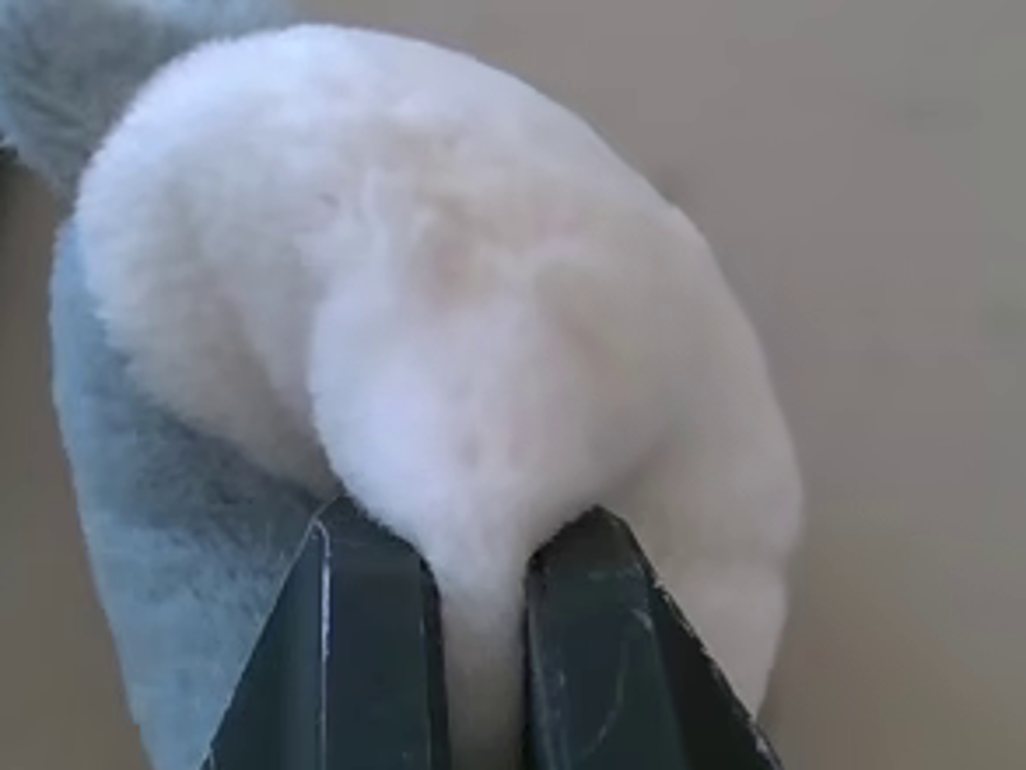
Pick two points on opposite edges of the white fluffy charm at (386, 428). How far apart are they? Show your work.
True size ≈ 6.2 cm
Endpoints: (81, 506), (753, 335)
Apparent size = √((753 − 81)² + (506 − 335)²) = 693 px
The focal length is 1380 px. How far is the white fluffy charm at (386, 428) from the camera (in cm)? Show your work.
Distance = focal length × true size / apparent size = 1380 × 6.2 / 693 = 12.3 cm
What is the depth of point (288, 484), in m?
0.117
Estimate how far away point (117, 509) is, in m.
0.120
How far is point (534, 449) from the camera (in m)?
0.109
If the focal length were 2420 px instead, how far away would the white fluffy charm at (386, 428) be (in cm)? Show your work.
Distance = focal length × true size / apparent size = 2420 × 6.2 / 693 = 21.7 cm
